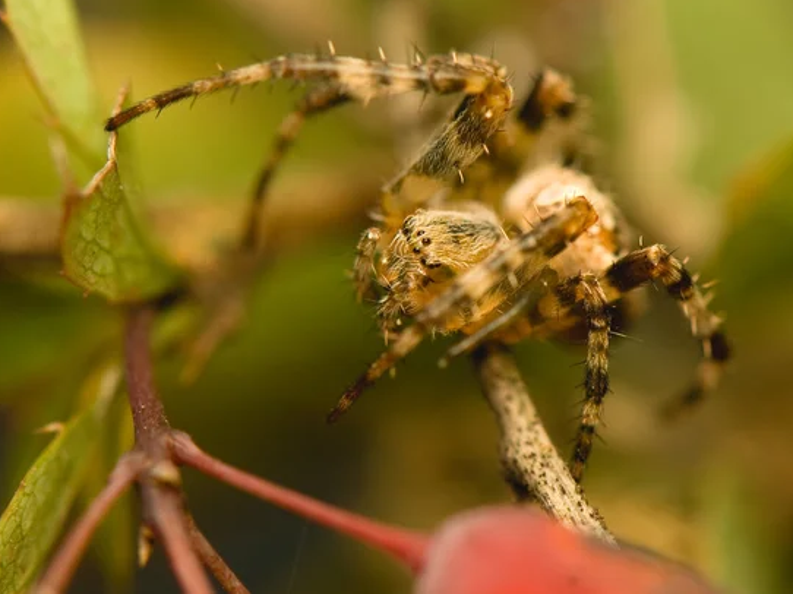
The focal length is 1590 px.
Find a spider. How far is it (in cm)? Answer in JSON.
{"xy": [483, 223], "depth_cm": 6.3}
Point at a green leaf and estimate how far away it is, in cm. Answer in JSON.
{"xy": [111, 242], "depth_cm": 5.9}
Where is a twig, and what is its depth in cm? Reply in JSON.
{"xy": [531, 446], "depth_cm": 5.8}
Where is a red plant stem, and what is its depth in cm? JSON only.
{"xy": [307, 505], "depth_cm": 4.8}
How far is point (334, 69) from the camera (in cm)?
6.5
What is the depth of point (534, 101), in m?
0.072
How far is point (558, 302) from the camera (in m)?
0.061
